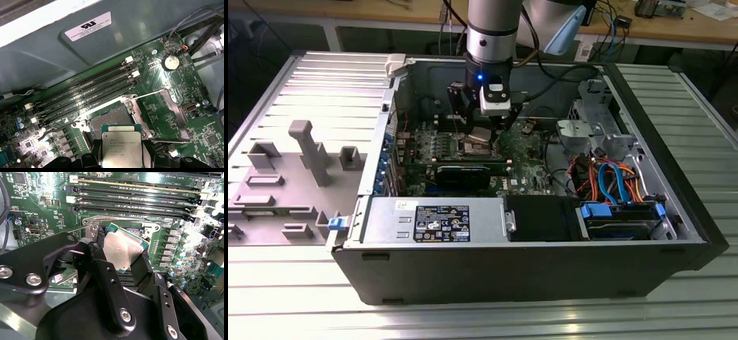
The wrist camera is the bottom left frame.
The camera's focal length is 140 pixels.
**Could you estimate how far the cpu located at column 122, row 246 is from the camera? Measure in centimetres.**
14.2 centimetres

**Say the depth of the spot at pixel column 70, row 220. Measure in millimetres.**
178 millimetres

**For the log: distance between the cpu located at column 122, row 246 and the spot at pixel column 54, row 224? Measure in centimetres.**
10.0 centimetres

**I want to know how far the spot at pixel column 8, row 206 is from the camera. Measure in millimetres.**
156 millimetres

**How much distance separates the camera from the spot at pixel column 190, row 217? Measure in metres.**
0.164 metres

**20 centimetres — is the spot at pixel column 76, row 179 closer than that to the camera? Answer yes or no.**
yes

